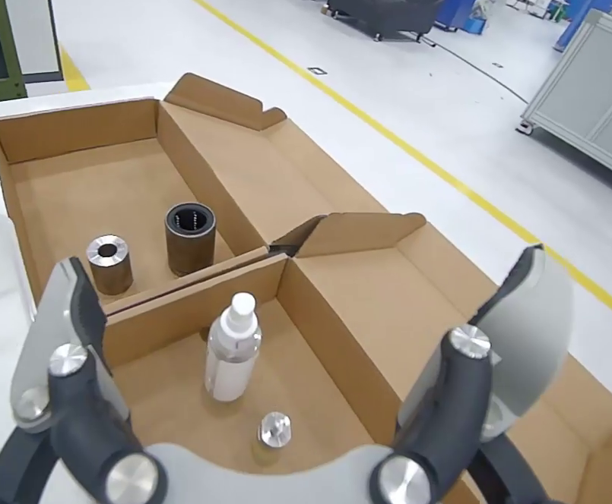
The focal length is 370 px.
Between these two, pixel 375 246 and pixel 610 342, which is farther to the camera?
pixel 610 342

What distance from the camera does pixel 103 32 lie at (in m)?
2.19

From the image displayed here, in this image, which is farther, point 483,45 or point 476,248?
point 483,45

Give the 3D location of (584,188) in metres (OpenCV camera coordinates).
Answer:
(1.803, -0.408, 2.340)

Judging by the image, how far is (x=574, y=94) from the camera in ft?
8.04

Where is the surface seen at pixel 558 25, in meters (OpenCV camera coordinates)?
(4.740, -4.239, 6.500)

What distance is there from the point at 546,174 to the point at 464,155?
1.989 ft

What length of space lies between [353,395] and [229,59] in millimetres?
2508

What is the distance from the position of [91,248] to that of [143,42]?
8.036ft

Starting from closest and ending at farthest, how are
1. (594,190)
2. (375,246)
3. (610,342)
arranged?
(375,246), (610,342), (594,190)

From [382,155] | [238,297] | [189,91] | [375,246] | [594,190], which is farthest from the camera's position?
[594,190]

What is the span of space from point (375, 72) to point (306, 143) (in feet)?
8.56

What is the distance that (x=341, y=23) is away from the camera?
146.15 inches

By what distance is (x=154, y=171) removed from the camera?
507 millimetres

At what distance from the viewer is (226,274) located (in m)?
0.35

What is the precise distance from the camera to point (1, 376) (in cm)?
30.1

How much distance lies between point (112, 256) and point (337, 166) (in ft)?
1.29

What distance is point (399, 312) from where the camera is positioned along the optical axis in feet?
1.32

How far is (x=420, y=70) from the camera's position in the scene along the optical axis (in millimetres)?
3207

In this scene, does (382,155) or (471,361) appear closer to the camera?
(471,361)

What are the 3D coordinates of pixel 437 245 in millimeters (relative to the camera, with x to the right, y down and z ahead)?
(184, -9, 519)

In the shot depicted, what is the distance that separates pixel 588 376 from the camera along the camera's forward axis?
1.395 feet

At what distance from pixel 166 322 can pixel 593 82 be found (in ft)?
10.19
